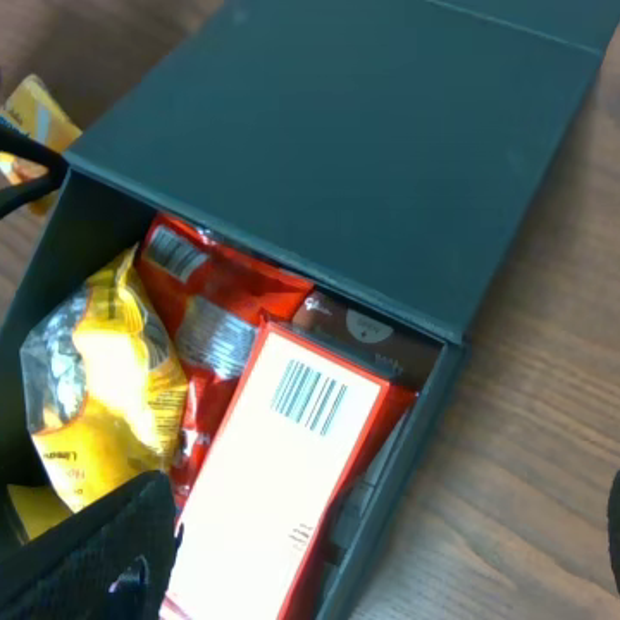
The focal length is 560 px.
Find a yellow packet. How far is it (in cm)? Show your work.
Pixel: (104, 379)
Opposite edges: (27, 412), (173, 351)
Apparent size = √((173 - 27)² + (412 - 351)²) = 158 px
Real size ≈ 7.0 cm
Distance from the camera = focal length × real size / apparent size = 560 × 7.0 / 158 = 24.8 cm
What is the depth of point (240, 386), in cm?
23.5
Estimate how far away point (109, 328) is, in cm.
23.7
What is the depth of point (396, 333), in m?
0.27
